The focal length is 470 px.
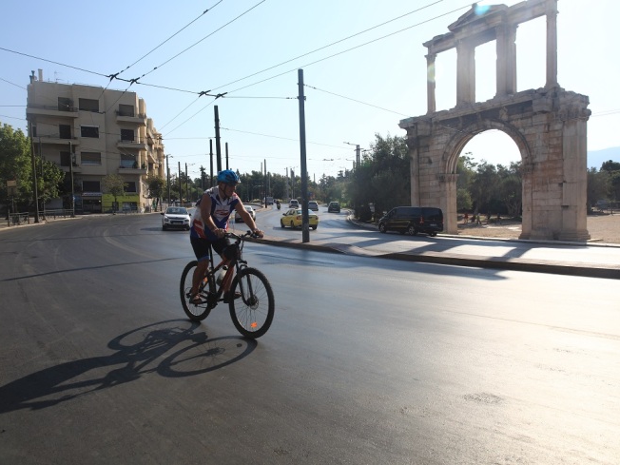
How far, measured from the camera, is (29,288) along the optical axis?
8455 mm

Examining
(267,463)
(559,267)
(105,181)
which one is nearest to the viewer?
(267,463)

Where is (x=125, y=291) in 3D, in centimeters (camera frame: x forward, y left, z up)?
(797, 310, -99)

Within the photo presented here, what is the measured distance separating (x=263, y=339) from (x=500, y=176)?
191 feet

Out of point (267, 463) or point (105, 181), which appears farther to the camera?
point (105, 181)

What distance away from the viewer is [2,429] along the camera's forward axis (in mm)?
3111

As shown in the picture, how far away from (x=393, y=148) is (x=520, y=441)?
4589cm

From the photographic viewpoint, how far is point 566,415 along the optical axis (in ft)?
10.4

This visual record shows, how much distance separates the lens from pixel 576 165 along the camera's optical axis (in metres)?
24.8

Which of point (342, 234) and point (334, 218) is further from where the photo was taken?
point (334, 218)

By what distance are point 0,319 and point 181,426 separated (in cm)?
442

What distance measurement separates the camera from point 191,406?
341 cm

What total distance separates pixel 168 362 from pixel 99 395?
2.58ft

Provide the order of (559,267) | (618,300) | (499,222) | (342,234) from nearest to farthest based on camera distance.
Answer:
1. (618,300)
2. (559,267)
3. (342,234)
4. (499,222)

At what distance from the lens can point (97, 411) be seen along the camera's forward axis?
3363 millimetres

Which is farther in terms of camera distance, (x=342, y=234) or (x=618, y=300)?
(x=342, y=234)

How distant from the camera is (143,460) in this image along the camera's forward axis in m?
2.71

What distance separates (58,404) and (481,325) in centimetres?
446

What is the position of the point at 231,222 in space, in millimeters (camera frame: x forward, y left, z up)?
(42417, 7016, 935)

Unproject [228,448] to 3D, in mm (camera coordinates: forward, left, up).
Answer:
(2822, 484, -1286)

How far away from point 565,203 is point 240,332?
2479 cm

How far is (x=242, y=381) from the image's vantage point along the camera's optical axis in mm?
3873

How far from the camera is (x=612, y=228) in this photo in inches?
1294
